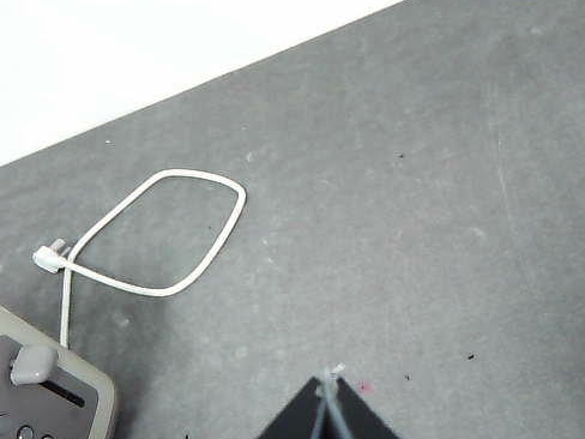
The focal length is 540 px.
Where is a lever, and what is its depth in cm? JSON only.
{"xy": [34, 364], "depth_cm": 36.9}
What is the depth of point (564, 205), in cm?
46.4
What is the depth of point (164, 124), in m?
0.736
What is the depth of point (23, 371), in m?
0.367
